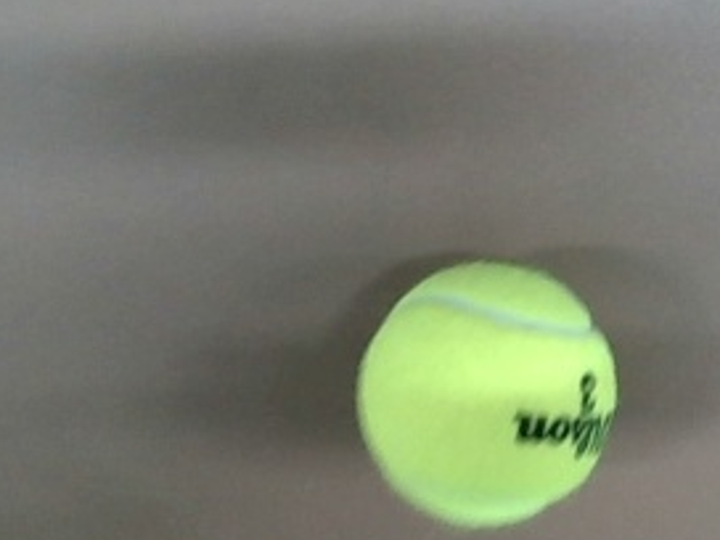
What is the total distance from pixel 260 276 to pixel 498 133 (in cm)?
8.2

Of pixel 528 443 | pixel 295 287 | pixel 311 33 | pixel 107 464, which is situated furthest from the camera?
pixel 107 464

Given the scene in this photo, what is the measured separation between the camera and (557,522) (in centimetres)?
31.8

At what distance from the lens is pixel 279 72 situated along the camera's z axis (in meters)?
0.293

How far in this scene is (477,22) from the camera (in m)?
0.279

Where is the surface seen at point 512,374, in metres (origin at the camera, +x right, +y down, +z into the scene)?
(0.038, 0.026, 0.250)

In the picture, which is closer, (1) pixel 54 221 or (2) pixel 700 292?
(2) pixel 700 292

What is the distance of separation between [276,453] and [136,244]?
0.076 meters

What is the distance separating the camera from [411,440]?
262 millimetres

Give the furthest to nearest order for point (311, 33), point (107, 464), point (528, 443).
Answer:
point (107, 464), point (311, 33), point (528, 443)

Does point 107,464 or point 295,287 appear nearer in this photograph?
point 295,287

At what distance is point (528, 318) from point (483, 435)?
0.101ft

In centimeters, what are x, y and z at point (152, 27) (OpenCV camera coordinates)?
(-5.6, -6.7, 29.5)

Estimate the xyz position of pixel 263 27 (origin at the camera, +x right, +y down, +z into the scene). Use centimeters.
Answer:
(-2.6, -6.7, 29.0)

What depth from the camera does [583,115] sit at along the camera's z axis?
28.1cm

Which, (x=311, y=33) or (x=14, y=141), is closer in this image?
(x=311, y=33)

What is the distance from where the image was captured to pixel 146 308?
0.320 m

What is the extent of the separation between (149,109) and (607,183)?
131 mm

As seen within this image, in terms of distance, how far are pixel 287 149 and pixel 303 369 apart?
0.067m

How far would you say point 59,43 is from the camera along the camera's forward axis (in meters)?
0.301

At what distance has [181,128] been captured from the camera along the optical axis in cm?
30.2

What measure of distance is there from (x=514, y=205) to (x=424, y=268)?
0.107ft

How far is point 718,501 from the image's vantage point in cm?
30.7
